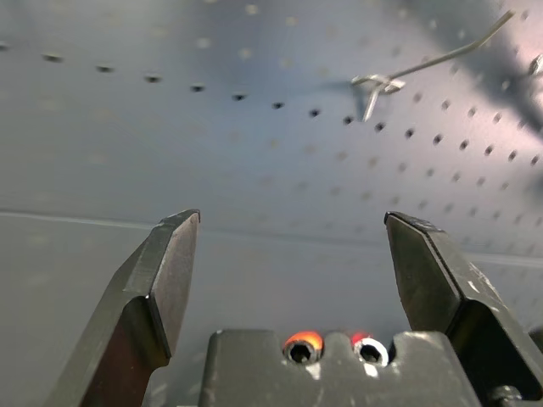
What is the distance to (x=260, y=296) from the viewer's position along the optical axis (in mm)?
226

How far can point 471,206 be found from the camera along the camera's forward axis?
264mm

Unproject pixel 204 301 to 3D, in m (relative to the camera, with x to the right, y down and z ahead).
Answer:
(-0.043, 0.062, 0.216)

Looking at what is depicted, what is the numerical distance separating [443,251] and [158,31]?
0.179 m

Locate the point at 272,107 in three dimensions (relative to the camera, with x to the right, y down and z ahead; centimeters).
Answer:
(0.1, -6.0, 20.8)

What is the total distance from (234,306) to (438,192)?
6.75 inches

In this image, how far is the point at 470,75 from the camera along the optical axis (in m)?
0.243

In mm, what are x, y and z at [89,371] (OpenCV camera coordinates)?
(-33, 31, 61)

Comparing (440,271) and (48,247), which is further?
(48,247)

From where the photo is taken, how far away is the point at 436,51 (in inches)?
9.10

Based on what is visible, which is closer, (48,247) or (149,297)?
(149,297)

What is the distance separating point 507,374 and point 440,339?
0.72 inches

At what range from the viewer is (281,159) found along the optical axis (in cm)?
21.5

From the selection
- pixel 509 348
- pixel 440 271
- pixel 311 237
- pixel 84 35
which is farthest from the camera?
pixel 311 237

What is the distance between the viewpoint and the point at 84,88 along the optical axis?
17.9 cm

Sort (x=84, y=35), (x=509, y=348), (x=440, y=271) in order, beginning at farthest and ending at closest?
(x=84, y=35) → (x=440, y=271) → (x=509, y=348)

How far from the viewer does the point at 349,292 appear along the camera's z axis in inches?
9.66

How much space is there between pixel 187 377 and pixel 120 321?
6.85 inches

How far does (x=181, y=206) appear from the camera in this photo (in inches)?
8.06

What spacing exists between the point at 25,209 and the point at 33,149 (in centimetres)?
3.3

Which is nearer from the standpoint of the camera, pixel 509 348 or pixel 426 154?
pixel 509 348

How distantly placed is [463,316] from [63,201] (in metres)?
0.195

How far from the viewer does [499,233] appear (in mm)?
276
